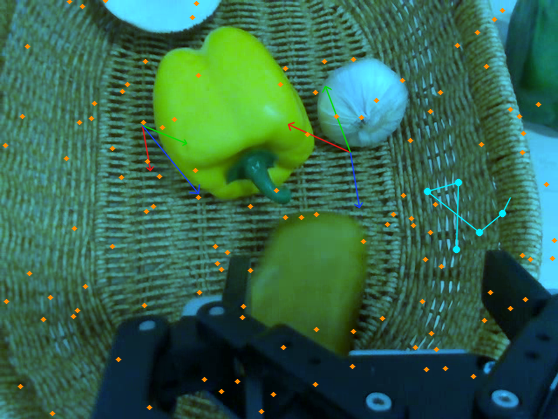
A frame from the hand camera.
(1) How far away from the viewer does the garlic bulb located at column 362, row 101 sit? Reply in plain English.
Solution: In this image, the depth of the garlic bulb located at column 362, row 101 is roughly 27.9 centimeters.
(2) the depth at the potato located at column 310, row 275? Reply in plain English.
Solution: Measured from the camera, the potato located at column 310, row 275 is 26.2 centimeters away.
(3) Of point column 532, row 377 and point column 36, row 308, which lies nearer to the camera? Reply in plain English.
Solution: In the depth comparison of point column 532, row 377 and point column 36, row 308, the closer one is point column 532, row 377.
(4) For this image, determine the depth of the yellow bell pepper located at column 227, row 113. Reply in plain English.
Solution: From where the picture was taken, the yellow bell pepper located at column 227, row 113 is about 24.9 centimeters away.
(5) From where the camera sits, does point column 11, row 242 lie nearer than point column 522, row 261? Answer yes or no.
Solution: no
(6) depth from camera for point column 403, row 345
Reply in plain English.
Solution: Relative to the camera, point column 403, row 345 sits at a depth of 27.0 centimeters.
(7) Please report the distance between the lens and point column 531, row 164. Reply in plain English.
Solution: Along the camera's viewing axis, point column 531, row 164 is 23.6 centimeters out.
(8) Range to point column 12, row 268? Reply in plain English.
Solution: The camera is separated from point column 12, row 268 by 26.2 centimeters.
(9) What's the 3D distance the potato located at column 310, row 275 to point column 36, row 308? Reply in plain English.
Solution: Point column 36, row 308 lies at a distance from the potato located at column 310, row 275 of about 13.7 centimeters.
